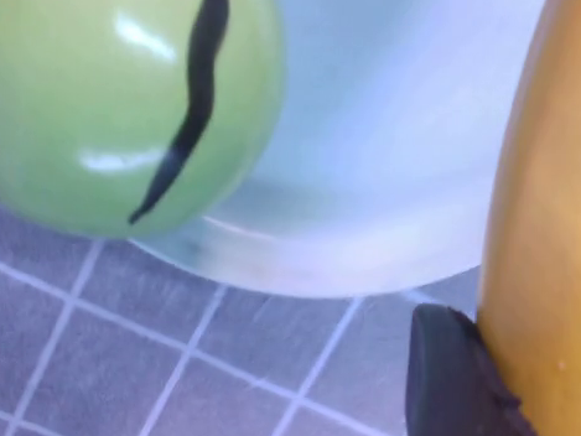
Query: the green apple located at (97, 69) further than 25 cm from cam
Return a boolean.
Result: false
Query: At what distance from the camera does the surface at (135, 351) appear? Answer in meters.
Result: It's 0.239 m away.
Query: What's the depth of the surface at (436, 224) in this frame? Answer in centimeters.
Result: I'd estimate 21.6 cm.
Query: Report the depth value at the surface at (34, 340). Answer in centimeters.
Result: Around 23.8 cm.
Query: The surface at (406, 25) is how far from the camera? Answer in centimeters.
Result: The surface at (406, 25) sits about 20.2 cm away.
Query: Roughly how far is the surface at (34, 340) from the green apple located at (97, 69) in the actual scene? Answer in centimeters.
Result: Around 13.0 cm.
